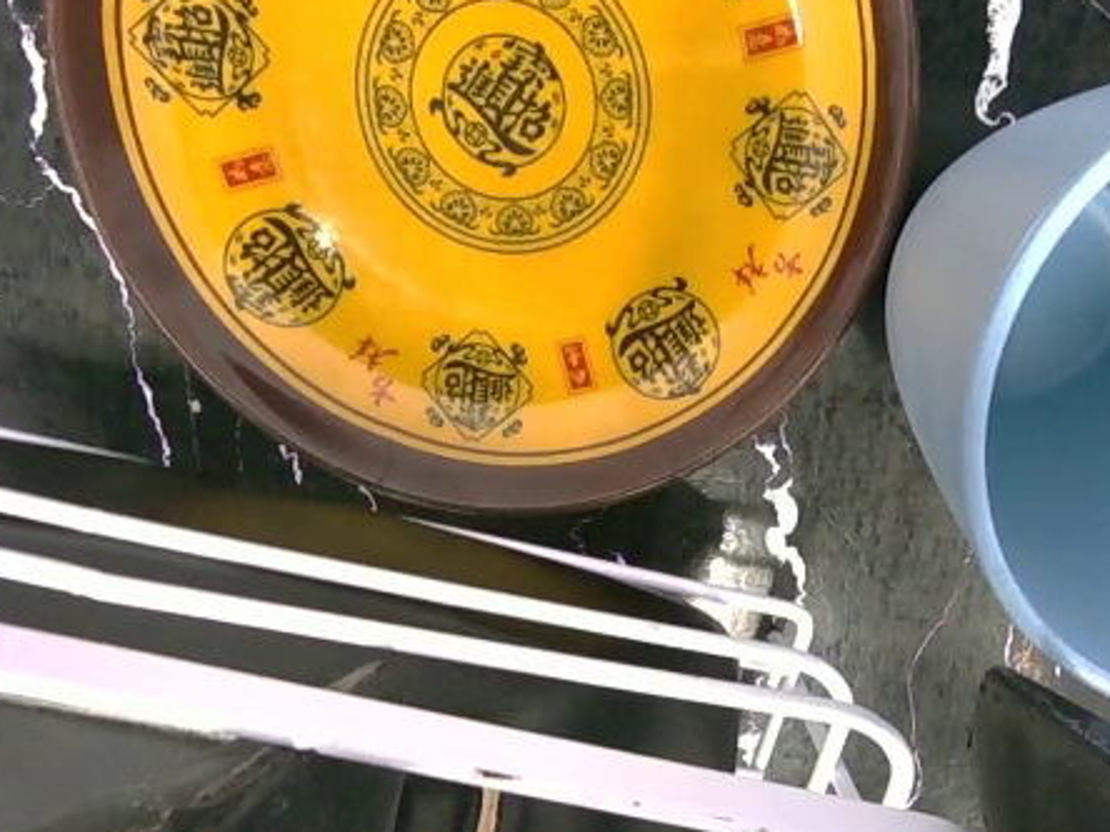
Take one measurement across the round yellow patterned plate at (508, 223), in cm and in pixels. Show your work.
True size ≈ 14.9 cm
Opposite edges: (103, 228), (888, 228)
Size in pixels = 888 − 103 = 785 px
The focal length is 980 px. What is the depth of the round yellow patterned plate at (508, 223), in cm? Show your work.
Depth = focal length × true size / size in pixels = 980 × 14.9 / 785 = 18.6 cm
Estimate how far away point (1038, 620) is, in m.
0.12
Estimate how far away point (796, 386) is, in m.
0.19
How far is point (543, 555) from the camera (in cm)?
21.3
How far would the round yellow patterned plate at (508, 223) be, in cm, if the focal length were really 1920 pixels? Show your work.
Depth = focal length × true size / size in pixels = 1920 × 14.9 / 785 = 36.4 cm
